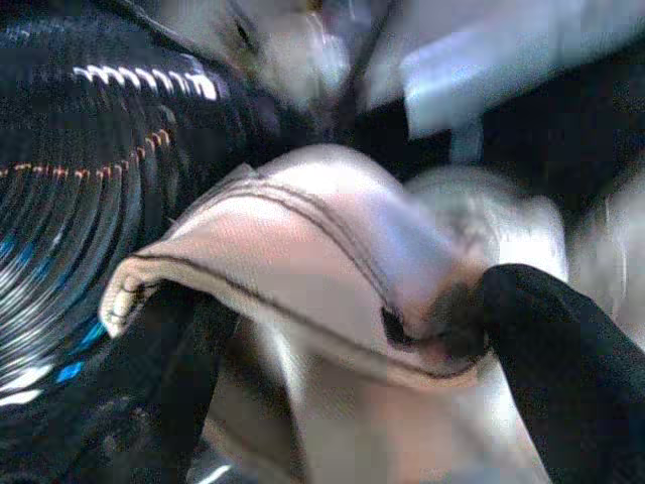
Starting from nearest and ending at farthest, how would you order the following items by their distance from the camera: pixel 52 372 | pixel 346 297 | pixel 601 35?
pixel 346 297 → pixel 601 35 → pixel 52 372

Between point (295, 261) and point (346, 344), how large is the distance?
1.9 cm

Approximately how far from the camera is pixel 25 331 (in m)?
0.38

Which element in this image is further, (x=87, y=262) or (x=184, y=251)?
(x=87, y=262)

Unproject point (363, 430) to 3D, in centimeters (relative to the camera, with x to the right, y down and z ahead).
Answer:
(0.8, 4.2, 9.1)

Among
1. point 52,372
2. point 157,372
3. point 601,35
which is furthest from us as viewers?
point 52,372

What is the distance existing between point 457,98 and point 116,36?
0.38m

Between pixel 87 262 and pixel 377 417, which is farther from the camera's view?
pixel 87 262

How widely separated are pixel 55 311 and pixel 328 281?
1.347 feet

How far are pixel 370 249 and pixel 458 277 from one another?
27mm

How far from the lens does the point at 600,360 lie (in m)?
0.06

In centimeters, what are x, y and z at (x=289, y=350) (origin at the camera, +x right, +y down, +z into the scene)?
(-0.7, 2.2, 8.1)

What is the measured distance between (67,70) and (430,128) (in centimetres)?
39.1

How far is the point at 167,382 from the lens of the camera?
0.203 ft

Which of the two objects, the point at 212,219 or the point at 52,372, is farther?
the point at 52,372

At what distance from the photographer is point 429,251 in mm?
113

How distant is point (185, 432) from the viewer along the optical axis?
2.69 inches

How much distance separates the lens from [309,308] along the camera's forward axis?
0.08 meters

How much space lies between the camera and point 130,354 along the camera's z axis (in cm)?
6.1

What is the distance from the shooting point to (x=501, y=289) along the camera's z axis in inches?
3.53

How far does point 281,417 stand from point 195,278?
0.137 ft

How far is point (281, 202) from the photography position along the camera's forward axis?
93 millimetres

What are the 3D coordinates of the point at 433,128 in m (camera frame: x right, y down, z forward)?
(0.109, -0.114, 0.415)
